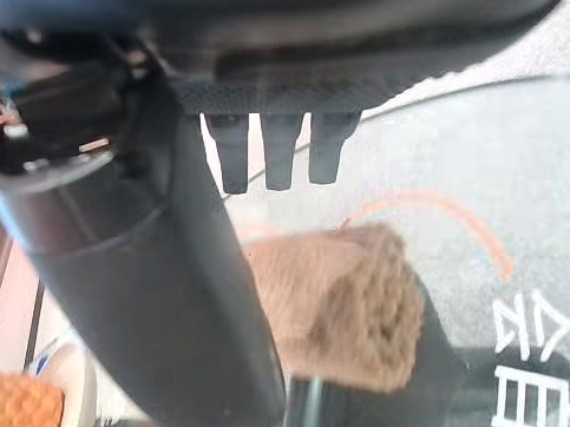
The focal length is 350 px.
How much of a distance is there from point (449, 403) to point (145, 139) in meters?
0.18

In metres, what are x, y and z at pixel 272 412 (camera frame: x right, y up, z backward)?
(-0.004, -0.052, -0.094)

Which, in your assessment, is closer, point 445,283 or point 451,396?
point 451,396

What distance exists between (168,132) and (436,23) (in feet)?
0.13

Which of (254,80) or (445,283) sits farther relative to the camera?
(445,283)

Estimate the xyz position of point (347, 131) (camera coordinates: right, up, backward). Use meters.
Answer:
(0.020, 0.026, -0.115)

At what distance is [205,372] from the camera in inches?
2.88

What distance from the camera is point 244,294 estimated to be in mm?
76

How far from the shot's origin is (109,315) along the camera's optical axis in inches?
2.27

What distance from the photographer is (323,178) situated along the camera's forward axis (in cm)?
14.4

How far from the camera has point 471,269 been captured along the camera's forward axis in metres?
0.25

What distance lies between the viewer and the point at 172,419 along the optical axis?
0.262 ft

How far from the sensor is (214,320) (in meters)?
0.07

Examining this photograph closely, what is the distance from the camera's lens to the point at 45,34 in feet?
0.14

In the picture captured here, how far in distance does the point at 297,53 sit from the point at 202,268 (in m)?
0.04

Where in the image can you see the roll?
[348, 300]

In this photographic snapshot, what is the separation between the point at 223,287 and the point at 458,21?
5.7 centimetres
